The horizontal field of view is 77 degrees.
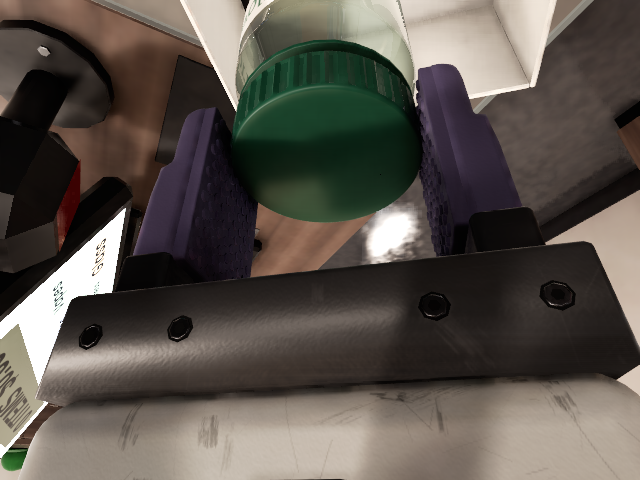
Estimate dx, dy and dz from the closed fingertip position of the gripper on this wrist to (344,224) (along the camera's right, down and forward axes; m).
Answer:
(0.028, 0.014, 0.363)

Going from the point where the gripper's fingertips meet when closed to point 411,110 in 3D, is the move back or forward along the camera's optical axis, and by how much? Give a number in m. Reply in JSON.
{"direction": "back", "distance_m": 0.020}

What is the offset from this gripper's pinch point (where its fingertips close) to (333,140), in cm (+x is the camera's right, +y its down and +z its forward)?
(0.2, 0.5, -1.6)

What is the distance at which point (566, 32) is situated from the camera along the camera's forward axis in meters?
1.317

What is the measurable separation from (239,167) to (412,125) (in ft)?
0.168

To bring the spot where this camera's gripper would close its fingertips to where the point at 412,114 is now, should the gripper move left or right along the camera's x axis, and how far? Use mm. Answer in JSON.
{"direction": "right", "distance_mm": 23}

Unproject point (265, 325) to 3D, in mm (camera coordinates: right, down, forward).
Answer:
(-9, 14, 67)

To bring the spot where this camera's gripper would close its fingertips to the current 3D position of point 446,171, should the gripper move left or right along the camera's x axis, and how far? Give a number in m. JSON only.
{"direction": "right", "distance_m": 0.025}

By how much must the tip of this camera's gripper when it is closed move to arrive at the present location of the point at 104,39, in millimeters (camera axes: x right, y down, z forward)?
(-159, -114, 165)

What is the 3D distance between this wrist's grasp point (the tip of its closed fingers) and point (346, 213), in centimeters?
2.7

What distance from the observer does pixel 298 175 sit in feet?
0.403

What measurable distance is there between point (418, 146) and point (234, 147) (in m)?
0.052

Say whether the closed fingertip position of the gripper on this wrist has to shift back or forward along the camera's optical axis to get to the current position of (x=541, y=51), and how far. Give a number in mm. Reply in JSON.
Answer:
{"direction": "forward", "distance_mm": 80}

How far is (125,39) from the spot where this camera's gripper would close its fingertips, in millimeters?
247

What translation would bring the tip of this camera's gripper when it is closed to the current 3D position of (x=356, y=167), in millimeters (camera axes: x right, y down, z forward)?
(9, 11, -7)

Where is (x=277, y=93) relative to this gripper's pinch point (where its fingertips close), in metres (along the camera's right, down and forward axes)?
(-0.013, -0.004, -0.028)

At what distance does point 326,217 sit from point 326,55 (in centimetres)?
5.4

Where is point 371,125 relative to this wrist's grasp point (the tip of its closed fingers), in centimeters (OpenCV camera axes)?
(1.2, 0.2, -2.0)

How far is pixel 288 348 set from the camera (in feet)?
0.210

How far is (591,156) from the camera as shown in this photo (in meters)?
1.793
